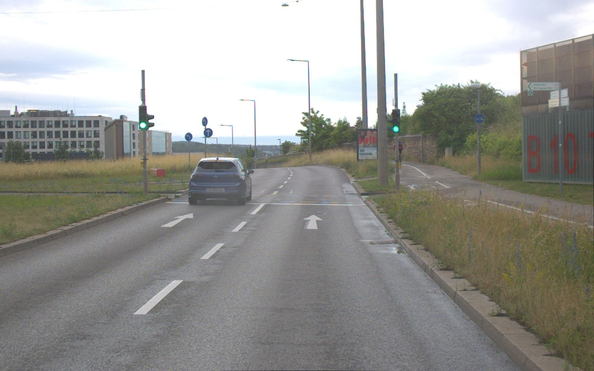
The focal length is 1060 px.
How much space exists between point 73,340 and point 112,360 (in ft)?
3.93

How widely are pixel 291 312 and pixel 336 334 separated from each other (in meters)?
1.18

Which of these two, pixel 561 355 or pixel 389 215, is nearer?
pixel 561 355

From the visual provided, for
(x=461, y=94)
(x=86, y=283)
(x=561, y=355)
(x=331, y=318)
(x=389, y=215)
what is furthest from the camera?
(x=461, y=94)

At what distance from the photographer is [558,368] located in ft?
24.1

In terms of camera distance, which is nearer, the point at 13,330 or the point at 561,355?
the point at 561,355

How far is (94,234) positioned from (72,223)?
1077 millimetres

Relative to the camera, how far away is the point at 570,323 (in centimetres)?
790

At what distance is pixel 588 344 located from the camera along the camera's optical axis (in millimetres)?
7647

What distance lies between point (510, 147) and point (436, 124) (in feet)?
47.3

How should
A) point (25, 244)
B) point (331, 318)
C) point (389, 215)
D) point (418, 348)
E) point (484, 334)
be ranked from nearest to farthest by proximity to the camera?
point (418, 348) → point (484, 334) → point (331, 318) → point (25, 244) → point (389, 215)

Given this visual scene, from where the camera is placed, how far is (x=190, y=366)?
307 inches

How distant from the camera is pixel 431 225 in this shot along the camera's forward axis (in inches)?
758

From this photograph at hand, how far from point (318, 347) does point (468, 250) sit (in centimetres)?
614

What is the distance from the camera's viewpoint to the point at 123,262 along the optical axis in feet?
50.9

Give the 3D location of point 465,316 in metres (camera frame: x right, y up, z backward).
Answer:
(1.70, -1.34, -10.62)

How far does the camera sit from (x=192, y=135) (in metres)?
77.1

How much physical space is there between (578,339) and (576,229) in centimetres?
610

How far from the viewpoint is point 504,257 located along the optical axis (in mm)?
12223

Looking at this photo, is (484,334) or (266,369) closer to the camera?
(266,369)

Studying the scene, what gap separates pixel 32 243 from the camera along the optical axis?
17.9 m

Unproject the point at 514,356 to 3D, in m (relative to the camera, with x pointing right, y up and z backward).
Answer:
(1.74, -1.38, -8.41)

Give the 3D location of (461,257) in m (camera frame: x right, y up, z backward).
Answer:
(2.19, -0.99, -13.96)
